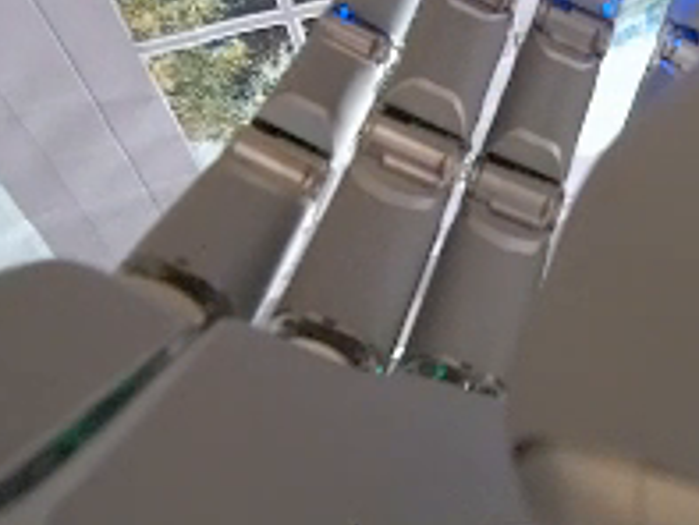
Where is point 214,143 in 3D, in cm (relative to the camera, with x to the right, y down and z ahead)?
(-10.5, -9.5, 70.9)

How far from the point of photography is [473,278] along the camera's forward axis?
4.43 inches

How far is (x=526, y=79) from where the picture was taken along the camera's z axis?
0.122 metres

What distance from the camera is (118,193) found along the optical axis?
74.2cm

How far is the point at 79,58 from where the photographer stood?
2.133 ft

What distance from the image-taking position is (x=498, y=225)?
0.375 feet

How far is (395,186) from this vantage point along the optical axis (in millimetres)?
113

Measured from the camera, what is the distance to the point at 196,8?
0.621 m

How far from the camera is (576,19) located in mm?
124

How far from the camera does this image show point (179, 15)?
0.625 m
